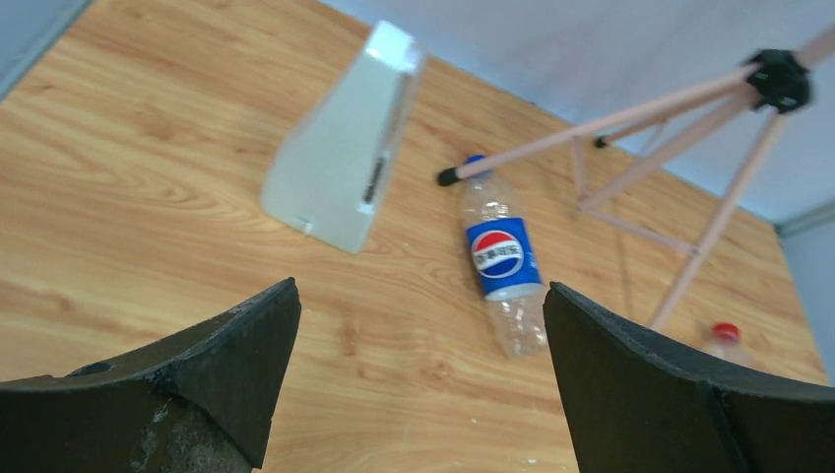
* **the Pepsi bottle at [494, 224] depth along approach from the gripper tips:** 0.217 meters.
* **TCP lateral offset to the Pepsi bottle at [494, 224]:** Right: 0.074 meters.
